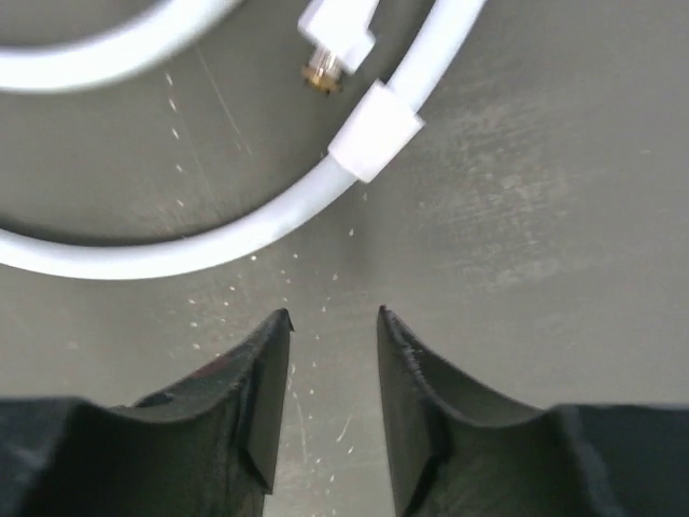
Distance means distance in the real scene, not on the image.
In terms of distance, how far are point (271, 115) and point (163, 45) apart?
4.4cm

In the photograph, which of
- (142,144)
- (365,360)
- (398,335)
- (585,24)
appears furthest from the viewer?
(365,360)

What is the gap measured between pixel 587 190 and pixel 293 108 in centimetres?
11.8

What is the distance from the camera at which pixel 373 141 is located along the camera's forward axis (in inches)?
5.63

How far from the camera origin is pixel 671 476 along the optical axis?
0.03 meters

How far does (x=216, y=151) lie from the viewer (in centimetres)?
16.9

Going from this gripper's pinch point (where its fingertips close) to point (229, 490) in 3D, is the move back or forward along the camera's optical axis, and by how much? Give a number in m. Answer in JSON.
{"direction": "back", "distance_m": 0.075}

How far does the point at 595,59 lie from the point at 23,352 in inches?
11.29

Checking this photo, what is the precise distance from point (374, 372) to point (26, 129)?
18.3 centimetres

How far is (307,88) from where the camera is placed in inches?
6.24

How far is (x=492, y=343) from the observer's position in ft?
0.62

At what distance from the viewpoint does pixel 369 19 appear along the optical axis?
135 mm

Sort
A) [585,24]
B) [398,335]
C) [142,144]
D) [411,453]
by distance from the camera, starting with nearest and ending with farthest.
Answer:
[411,453], [398,335], [585,24], [142,144]

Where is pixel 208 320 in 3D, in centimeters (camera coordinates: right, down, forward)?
(-6.4, 2.7, 19.8)

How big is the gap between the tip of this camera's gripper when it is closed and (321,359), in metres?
0.06

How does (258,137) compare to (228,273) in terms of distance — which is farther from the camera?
(228,273)

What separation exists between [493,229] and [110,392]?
205mm

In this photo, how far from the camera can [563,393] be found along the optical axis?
0.642ft

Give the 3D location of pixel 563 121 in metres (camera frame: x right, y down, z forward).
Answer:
(0.081, -0.052, 0.155)

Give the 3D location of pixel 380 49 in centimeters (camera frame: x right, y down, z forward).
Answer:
(1.3, -7.7, 15.2)

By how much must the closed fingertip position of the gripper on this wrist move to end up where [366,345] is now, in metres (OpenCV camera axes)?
(0.014, 0.018, 0.046)

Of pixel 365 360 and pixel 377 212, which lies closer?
pixel 377 212

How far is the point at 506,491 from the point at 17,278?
0.766 ft

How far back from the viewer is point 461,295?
18.3cm

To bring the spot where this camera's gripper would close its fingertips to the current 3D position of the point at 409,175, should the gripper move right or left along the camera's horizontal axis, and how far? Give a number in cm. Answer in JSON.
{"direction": "right", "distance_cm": 2.9}

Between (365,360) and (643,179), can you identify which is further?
(365,360)

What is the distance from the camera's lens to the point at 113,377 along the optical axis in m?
0.21
